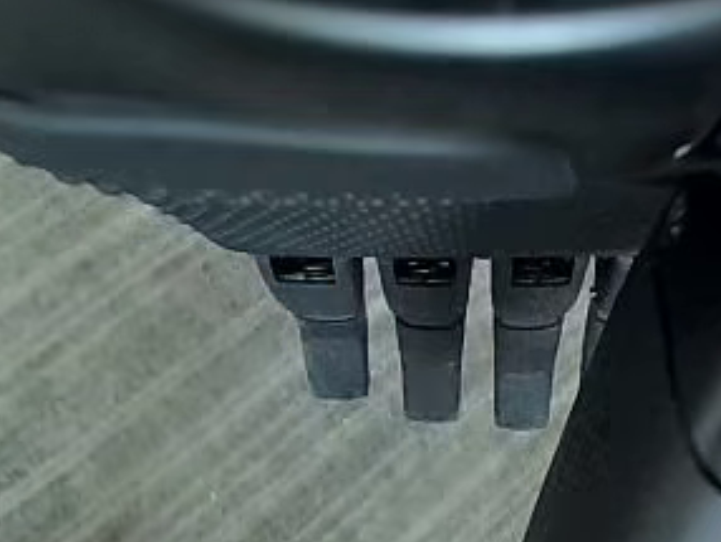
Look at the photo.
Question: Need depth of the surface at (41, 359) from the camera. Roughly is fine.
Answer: Approx. 0.62 meters.

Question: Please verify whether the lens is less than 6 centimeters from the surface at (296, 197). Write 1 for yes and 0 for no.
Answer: 0

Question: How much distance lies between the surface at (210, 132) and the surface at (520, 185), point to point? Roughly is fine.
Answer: Approx. 0.03 meters.

